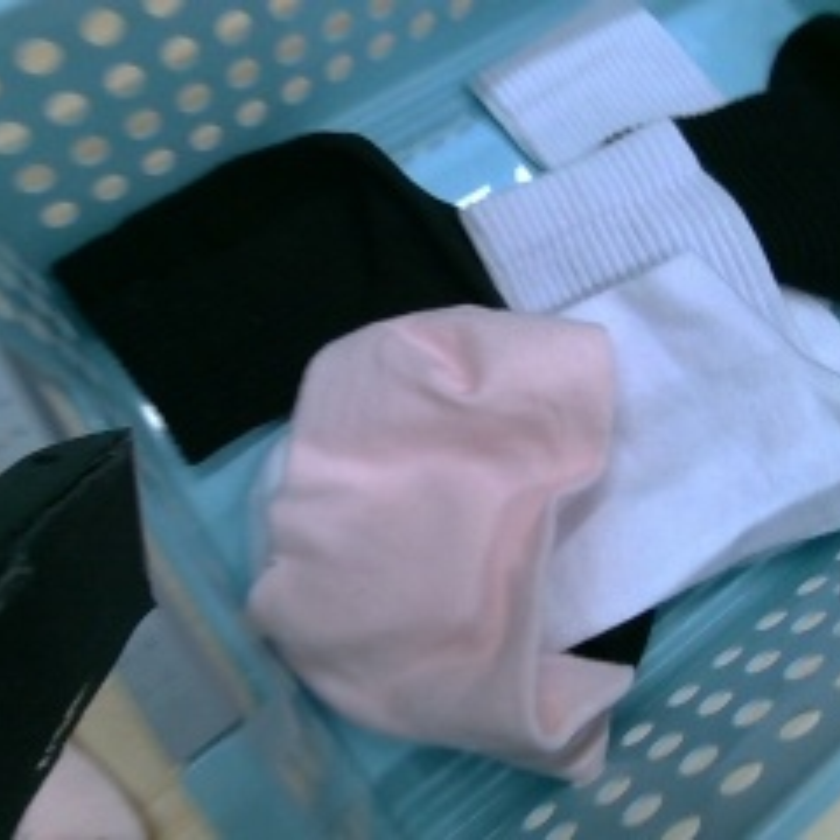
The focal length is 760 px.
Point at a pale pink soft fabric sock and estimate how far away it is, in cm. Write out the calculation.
Position in the image: (449, 439)
Endpoints: (420, 741), (505, 312)
Span in pixels = √((505 − 420)² + (741 − 312)²) = 437 px
True span ≈ 10.2 cm
Distance from the camera = focal length × true span ÷ span in pixels = 760 × 10.2 ÷ 437 = 17.7 cm
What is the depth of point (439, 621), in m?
0.169
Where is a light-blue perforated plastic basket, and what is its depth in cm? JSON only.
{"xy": [19, 113], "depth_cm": 16.9}
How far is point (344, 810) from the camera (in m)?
0.143
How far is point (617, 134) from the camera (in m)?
0.230
